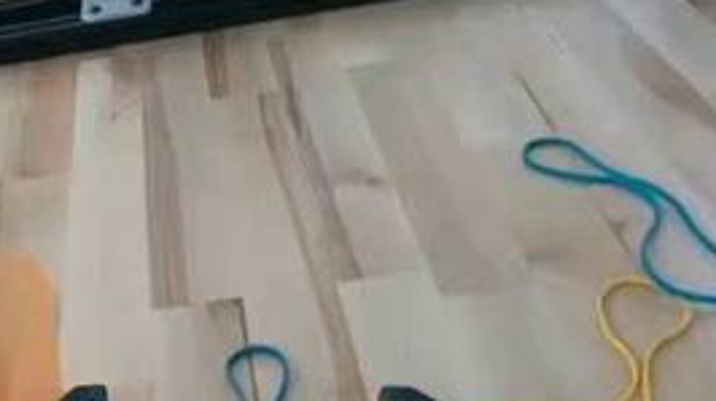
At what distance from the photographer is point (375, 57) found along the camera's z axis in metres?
0.579

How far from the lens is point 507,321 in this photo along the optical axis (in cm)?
39.3

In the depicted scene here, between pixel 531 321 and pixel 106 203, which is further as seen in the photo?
pixel 106 203

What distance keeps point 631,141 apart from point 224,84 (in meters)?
0.236

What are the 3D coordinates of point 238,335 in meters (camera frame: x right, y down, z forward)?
(-0.054, 0.060, 0.386)

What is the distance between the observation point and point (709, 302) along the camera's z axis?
401 millimetres

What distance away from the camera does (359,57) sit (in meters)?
0.580

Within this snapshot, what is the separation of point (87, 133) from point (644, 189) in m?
0.309

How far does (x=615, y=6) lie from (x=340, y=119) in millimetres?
209

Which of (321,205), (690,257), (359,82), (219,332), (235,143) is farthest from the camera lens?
(359,82)

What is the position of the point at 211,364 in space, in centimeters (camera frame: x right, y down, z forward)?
(-6.4, 7.1, 37.2)

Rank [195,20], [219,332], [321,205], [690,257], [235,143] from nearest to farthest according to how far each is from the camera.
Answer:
1. [219,332]
2. [690,257]
3. [321,205]
4. [235,143]
5. [195,20]

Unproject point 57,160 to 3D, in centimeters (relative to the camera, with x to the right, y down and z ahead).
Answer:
(-17.8, -2.5, 50.0)

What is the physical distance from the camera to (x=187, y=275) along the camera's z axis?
41.7 centimetres

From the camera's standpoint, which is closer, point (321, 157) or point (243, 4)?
point (321, 157)

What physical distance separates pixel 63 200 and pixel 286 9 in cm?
23.7

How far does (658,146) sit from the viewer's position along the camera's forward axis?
49.3cm

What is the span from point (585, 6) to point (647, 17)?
3.9 cm

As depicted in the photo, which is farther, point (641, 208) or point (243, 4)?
point (243, 4)

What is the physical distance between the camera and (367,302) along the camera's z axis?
0.403 metres

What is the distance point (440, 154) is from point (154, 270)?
169 mm

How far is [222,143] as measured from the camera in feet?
1.664

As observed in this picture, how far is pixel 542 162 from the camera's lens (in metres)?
0.485
